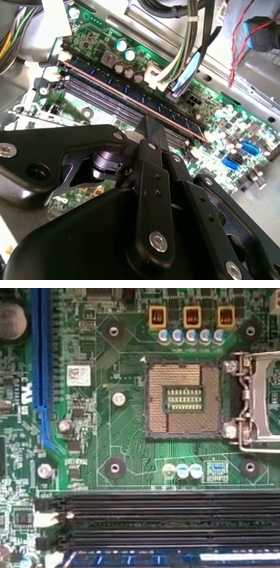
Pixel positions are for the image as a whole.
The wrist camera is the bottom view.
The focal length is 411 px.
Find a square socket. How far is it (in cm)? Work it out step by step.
Position in the image: (183, 399)
Edges: (146, 400), (220, 400)
Span in the image = 220 − 146 = 74 px
Real span ≈ 4.1 cm
Depth = focal length × real span ÷ span in the image = 411 × 4.1 ÷ 74 = 22.8 cm
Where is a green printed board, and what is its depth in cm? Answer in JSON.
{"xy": [129, 442], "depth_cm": 22.8}
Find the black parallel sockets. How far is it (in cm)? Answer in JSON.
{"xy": [181, 510], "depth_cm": 22.4}
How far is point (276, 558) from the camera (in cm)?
21.0
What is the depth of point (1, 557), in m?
0.224
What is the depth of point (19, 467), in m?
0.228
